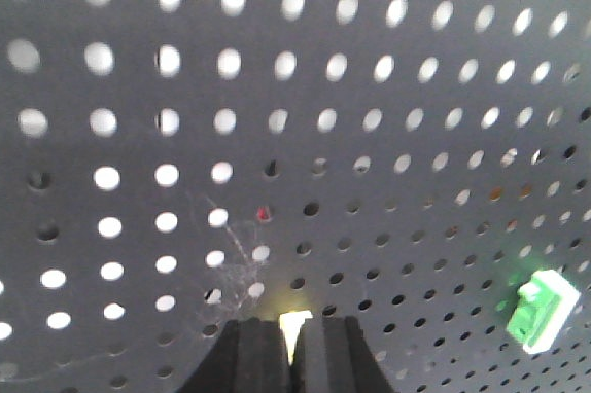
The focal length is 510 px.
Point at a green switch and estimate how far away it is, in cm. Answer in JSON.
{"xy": [539, 311], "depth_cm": 23.6}
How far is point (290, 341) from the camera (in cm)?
18.5
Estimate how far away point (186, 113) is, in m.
0.141
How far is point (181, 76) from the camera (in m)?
0.136
